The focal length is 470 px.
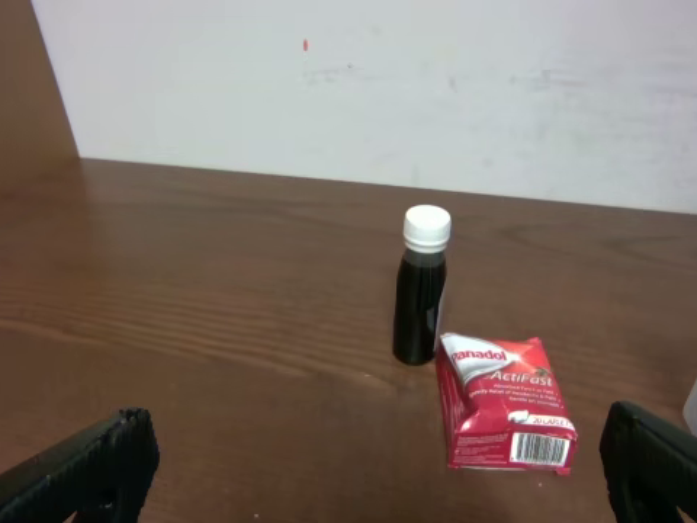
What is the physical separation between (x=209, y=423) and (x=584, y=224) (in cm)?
45.4

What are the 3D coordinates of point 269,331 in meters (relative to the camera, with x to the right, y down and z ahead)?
(-0.063, 0.056, 0.378)

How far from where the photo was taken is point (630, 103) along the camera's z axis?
50.3 centimetres

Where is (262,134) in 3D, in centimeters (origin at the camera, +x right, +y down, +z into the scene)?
(-11.3, -16.7, 62.6)

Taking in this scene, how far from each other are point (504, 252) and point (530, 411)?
0.247 m

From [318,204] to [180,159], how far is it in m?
0.232

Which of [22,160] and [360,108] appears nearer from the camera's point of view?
[360,108]

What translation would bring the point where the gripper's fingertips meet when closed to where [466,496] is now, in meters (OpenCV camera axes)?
(0.062, 0.096, 0.162)

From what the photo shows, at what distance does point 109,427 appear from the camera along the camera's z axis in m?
0.083

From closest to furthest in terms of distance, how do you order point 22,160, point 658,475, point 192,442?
1. point 658,475
2. point 192,442
3. point 22,160

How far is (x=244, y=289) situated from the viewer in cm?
42.8

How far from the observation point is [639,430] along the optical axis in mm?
74

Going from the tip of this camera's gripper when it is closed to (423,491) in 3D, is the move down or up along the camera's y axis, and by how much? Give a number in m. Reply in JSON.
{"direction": "down", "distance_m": 0.094}

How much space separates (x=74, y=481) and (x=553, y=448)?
10.04 inches

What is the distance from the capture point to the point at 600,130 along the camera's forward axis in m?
0.525

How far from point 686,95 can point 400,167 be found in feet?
1.063

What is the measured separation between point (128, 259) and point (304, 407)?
26.7 cm

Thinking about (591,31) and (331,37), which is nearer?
(591,31)

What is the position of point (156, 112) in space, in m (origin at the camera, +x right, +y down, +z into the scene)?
(-0.260, -0.201, 0.647)

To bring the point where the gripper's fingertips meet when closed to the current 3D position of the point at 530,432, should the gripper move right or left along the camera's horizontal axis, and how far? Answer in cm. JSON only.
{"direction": "right", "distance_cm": 9.9}

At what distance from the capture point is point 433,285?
1.026 ft

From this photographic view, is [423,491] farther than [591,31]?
No

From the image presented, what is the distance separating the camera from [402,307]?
32.7 centimetres

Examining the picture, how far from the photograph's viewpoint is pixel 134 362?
1.146ft

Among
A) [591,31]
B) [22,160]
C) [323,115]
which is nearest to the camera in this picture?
[591,31]

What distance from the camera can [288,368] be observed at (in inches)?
13.50

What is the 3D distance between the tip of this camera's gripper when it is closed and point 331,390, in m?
0.236
